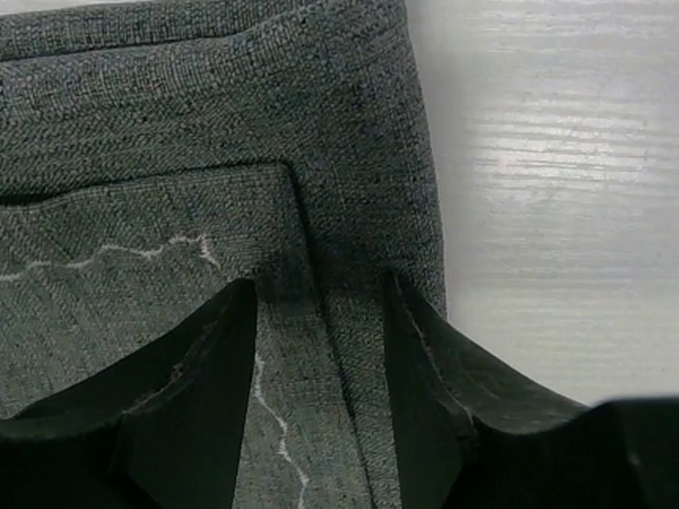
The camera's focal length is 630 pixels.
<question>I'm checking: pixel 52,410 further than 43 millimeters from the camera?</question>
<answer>Yes.</answer>
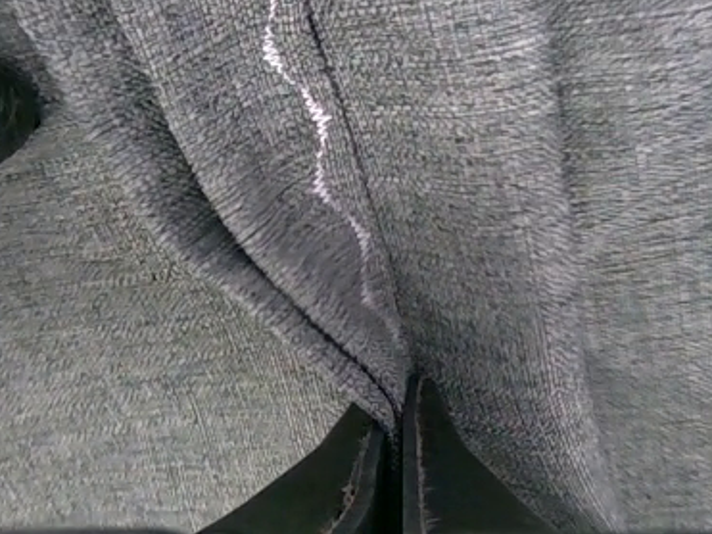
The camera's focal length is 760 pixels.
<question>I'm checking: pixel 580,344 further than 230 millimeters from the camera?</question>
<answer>No.</answer>
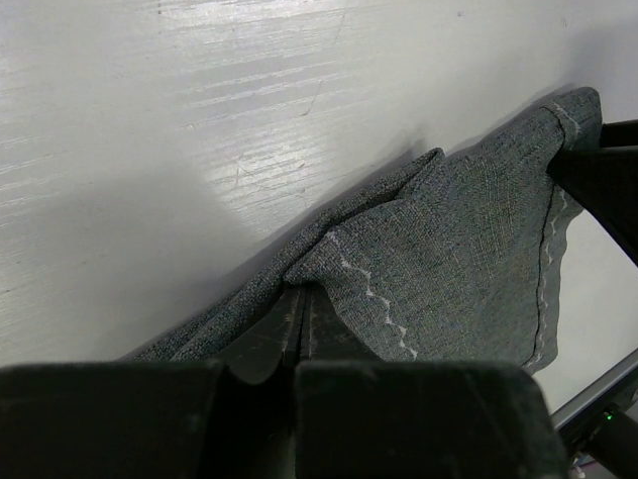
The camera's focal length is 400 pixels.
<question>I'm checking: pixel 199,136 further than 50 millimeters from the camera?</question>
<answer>Yes.</answer>
